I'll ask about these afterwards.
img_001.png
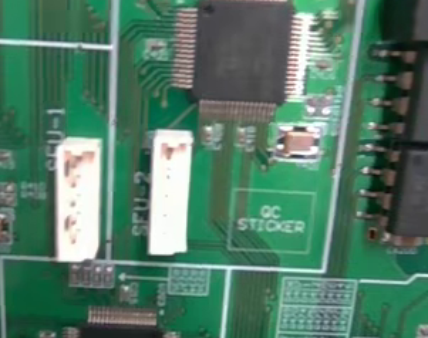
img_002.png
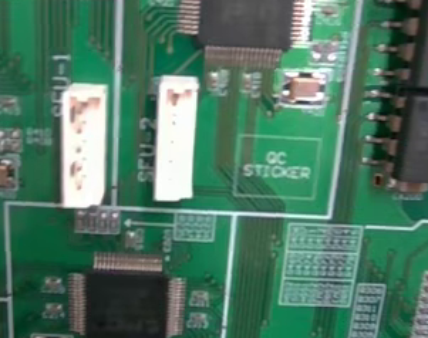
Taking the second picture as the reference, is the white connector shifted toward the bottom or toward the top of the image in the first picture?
toward the bottom

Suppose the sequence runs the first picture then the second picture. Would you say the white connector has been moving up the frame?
yes

